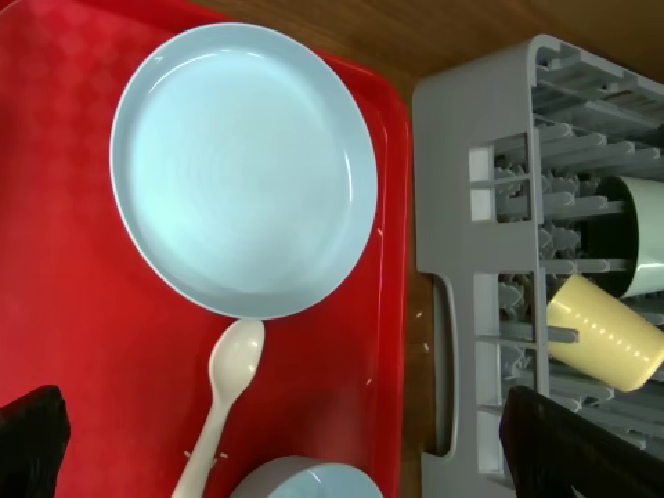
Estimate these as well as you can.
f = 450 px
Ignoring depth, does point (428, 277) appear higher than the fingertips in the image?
Yes.
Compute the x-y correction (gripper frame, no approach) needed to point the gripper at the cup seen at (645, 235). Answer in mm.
Right 296 mm; down 79 mm.
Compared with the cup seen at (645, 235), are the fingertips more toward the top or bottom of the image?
Bottom.
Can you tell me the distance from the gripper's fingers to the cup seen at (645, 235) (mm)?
405 mm.
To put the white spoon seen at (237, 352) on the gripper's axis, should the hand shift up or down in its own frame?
Down.
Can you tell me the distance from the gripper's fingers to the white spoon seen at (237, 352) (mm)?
189 mm.
